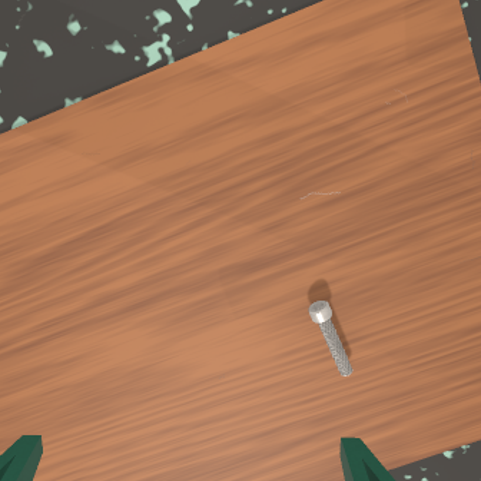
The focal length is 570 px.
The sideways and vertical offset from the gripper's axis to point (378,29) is 6.4 centimeters to the right and 9.0 centimeters up.
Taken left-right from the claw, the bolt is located 5.2 centimeters to the right.
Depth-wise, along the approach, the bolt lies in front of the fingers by 10.6 centimeters.
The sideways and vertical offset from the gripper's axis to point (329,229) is 5.0 centimeters to the right and 0.9 centimeters up.
